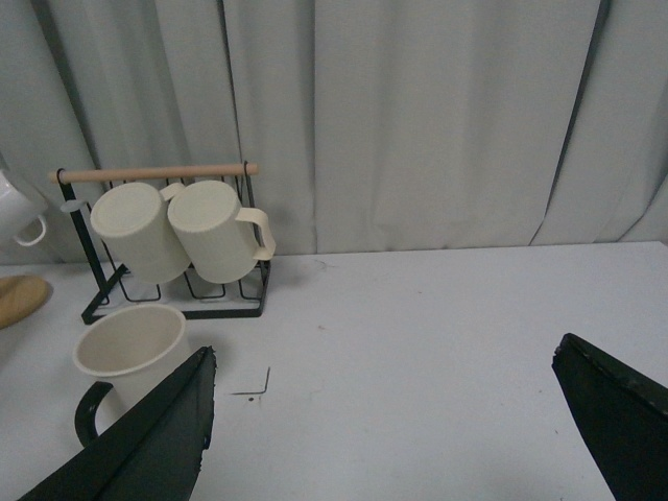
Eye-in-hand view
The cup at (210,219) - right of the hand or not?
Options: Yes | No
No
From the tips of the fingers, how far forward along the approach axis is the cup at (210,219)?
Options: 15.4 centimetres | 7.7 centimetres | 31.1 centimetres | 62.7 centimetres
31.1 centimetres
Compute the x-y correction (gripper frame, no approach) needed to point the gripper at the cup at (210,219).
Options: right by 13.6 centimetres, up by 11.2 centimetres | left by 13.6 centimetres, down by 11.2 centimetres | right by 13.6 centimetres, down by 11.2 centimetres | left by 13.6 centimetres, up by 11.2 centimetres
left by 13.6 centimetres, down by 11.2 centimetres
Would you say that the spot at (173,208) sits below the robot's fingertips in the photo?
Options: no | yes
no
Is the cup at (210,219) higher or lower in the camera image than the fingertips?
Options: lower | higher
higher
